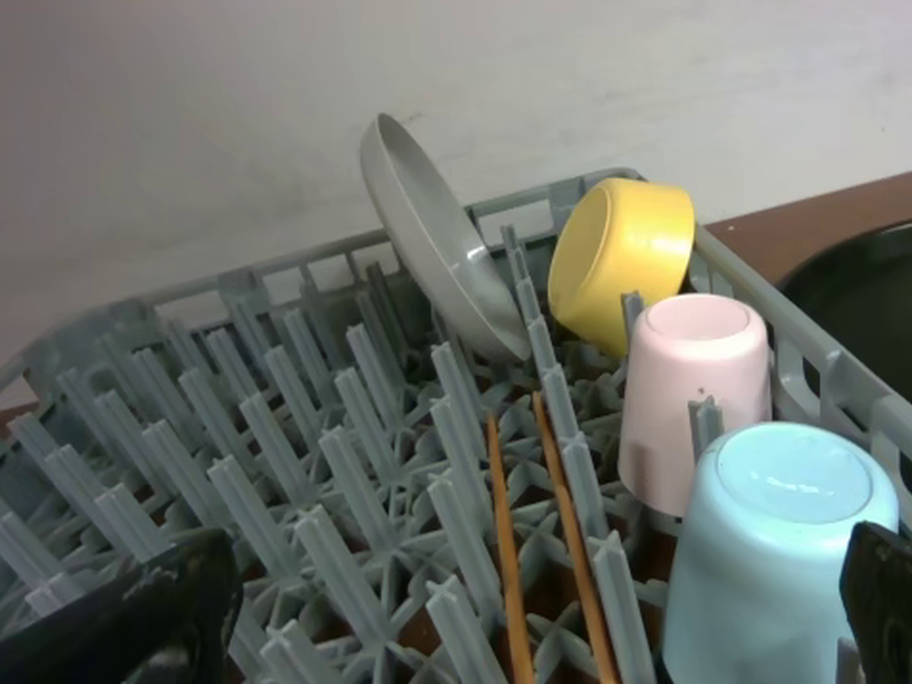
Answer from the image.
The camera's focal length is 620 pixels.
To line the gripper up with the chopstick seen at (x=512, y=585) in its own frame, it must move 14.6 centimetres down.
Seen from the wrist camera, the yellow bowl seen at (x=623, y=251) is offset from the fingertips by 4.5 centimetres to the right.
The left-right offset of the cup seen at (x=788, y=485) with respect to the end effector is 7.1 centimetres to the right.
The chopstick seen at (x=512, y=585) lies to the gripper's left.
